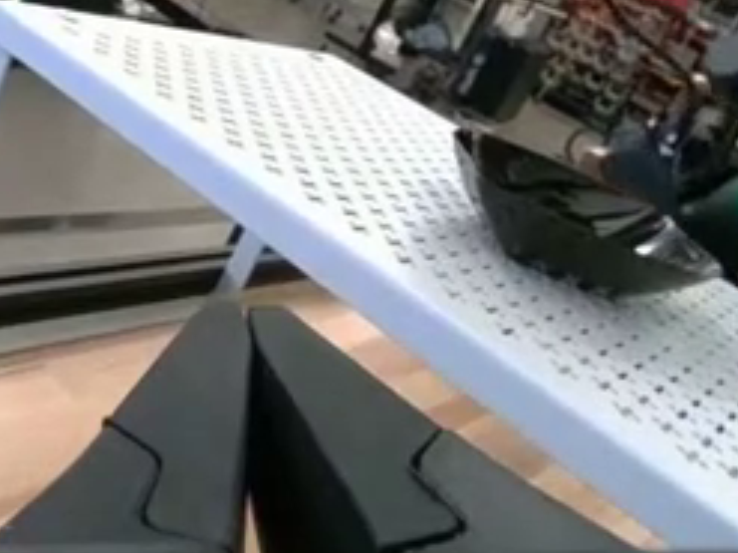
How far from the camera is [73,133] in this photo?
9.682ft

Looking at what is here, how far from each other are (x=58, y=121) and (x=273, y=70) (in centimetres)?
276.4

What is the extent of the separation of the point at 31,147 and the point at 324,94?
253.2 centimetres

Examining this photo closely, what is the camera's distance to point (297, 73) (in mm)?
426

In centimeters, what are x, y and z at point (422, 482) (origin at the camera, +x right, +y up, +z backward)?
(0.3, -1.4, -7.0)

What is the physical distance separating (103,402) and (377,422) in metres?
0.383

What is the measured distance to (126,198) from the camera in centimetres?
272.4

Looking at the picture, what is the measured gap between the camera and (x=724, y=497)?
0.232m

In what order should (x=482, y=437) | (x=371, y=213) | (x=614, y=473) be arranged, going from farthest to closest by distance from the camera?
(x=482, y=437) → (x=371, y=213) → (x=614, y=473)

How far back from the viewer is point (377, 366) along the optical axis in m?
0.602

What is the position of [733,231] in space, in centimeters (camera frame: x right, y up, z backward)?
(21.1, 2.9, -63.1)

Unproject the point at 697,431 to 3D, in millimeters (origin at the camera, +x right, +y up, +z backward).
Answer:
(77, -37, -260)

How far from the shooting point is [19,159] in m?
2.615

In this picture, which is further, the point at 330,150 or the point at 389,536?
the point at 330,150

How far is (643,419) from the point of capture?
0.251 m

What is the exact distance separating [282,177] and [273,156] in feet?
0.054

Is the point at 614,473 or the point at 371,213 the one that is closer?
the point at 614,473

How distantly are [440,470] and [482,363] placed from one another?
0.174m

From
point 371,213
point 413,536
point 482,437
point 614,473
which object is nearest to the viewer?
point 413,536

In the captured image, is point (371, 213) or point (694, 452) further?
point (371, 213)

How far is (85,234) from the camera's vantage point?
243.0 centimetres

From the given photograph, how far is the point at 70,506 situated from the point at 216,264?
0.528m

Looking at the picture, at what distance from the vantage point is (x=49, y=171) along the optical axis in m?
2.642
